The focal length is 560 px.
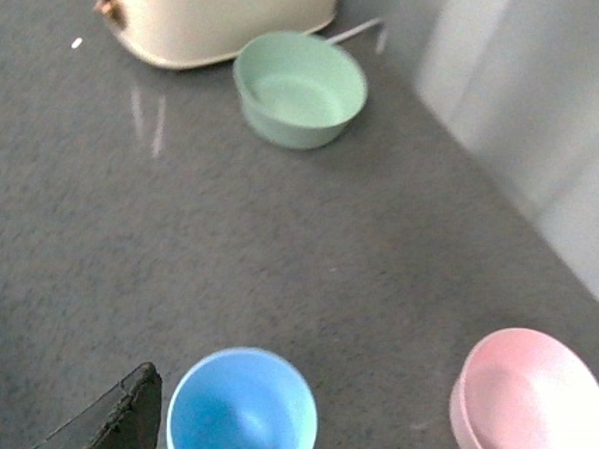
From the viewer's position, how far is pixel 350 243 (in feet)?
1.600

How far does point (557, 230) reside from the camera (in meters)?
0.541

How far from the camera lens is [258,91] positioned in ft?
1.818

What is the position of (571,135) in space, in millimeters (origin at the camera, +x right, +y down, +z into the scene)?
(249, -82, 496)

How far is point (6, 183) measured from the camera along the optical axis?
448 mm

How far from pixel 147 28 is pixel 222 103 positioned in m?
0.090

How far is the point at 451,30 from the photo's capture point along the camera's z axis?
0.557 metres

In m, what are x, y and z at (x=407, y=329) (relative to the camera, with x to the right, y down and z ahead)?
(0.089, 0.086, 0.452)

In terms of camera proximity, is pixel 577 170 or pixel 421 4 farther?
pixel 421 4

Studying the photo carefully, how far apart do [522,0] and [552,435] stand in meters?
0.362

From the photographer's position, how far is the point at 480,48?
1.739 ft

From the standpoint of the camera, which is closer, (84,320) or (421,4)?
(84,320)

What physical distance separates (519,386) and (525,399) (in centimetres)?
1.1

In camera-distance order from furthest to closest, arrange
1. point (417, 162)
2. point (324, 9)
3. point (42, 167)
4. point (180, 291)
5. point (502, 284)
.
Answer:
point (324, 9), point (417, 162), point (502, 284), point (42, 167), point (180, 291)

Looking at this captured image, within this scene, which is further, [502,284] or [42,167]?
[502,284]

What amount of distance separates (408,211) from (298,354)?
185mm

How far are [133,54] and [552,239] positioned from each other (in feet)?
1.480

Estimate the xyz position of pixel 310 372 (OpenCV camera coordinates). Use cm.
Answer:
(0.9, 11.0, 41.3)

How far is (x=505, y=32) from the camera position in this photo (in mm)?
501

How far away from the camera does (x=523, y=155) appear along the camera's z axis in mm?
551

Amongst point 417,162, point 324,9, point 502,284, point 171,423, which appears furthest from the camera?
point 324,9

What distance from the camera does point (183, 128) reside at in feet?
1.698

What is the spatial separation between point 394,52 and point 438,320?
0.340m
